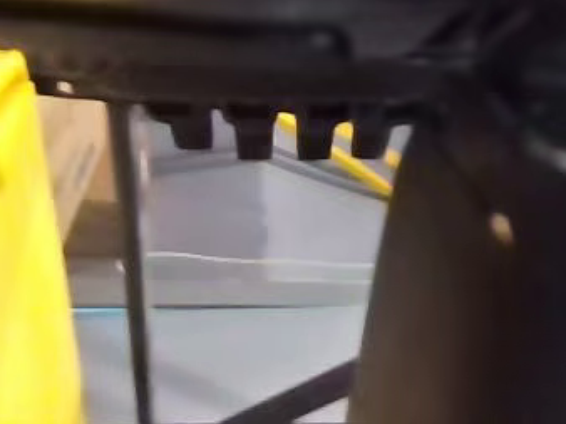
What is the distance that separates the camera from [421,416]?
0.064m

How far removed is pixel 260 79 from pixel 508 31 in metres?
0.027

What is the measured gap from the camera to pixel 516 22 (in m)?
0.050

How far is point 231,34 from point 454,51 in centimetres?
2.3

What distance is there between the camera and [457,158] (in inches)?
2.21

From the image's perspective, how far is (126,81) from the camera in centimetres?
6.1

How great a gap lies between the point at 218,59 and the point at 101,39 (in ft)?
0.039

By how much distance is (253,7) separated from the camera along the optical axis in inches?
1.85

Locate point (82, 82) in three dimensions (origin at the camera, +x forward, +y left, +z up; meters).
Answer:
(0.063, 0.025, 0.016)

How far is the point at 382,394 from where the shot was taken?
0.231ft

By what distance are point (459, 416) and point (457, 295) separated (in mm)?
14

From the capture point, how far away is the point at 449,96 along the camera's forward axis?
0.188ft

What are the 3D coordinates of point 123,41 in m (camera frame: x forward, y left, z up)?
(0.051, 0.016, 0.017)

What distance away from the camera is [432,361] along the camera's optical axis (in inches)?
2.40

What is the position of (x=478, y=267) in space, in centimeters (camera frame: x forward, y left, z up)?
(5.3, -2.1, -0.6)

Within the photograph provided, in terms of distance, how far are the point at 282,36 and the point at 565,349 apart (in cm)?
4.1

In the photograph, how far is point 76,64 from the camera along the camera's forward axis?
0.056 m
